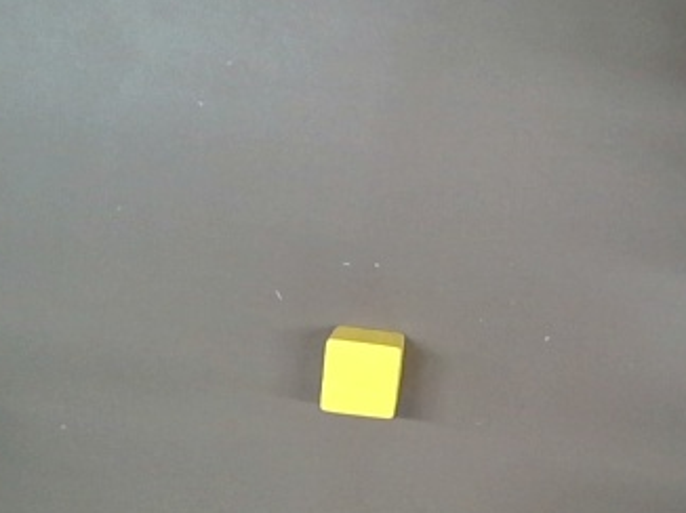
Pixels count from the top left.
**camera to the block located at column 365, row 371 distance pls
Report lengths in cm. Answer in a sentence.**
The block located at column 365, row 371 lies at roughly 54.0 centimeters from the camera.

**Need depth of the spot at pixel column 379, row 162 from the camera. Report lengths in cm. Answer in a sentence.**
The spot at pixel column 379, row 162 is at a depth of 56.5 centimeters.

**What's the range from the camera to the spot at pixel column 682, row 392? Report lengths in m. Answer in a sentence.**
The camera sees the spot at pixel column 682, row 392 at a depth of 0.547 meters.

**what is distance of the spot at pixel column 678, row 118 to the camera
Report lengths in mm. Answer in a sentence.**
The distance from the camera to the spot at pixel column 678, row 118 is 528 millimeters.

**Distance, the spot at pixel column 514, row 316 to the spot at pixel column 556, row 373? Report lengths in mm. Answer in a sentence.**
The vector from the spot at pixel column 514, row 316 to the spot at pixel column 556, row 373 has a length of 51 millimeters.

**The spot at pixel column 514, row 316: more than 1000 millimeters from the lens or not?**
no

